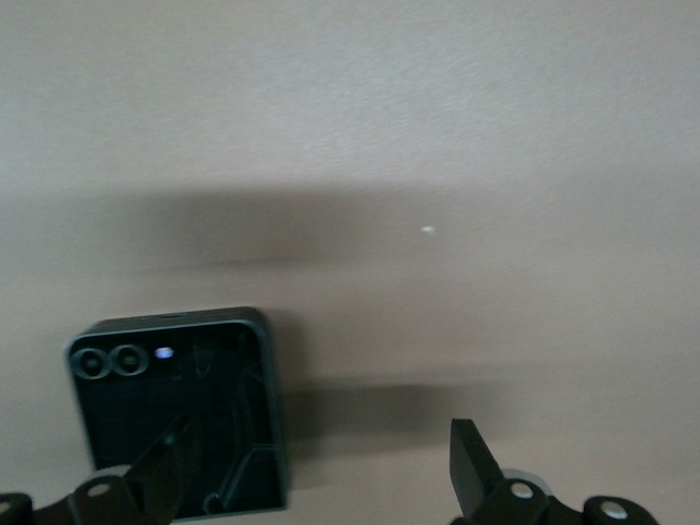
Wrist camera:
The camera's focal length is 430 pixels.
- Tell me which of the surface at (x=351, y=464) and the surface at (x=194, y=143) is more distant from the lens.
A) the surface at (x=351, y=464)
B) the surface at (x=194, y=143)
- A
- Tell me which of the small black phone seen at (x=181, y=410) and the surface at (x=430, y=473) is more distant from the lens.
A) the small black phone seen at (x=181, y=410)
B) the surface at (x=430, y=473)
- B
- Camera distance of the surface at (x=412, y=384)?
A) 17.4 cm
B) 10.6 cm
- A
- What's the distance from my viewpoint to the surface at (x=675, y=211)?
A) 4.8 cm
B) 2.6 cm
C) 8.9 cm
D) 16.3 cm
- D
